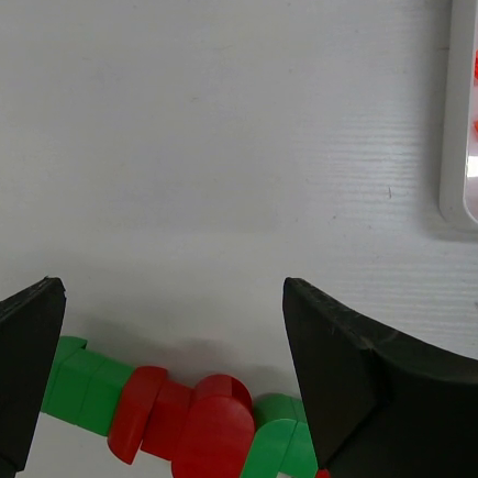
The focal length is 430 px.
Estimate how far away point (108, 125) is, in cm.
29.1
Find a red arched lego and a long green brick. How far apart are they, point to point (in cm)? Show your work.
Red arched lego: pixel (143, 387), depth ≈ 24.6 cm
Long green brick: pixel (77, 370), depth ≈ 24.4 cm
Gap in the image plane ≈ 3.9 cm
Depth gap = 24.6 - 24.4 = 0.2 cm
Straight-line distance = √(gap in the image plane² + depth gap²) = √(3.9² + 0.2²) = 3.9 cm
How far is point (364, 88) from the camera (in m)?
0.254
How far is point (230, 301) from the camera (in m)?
0.273
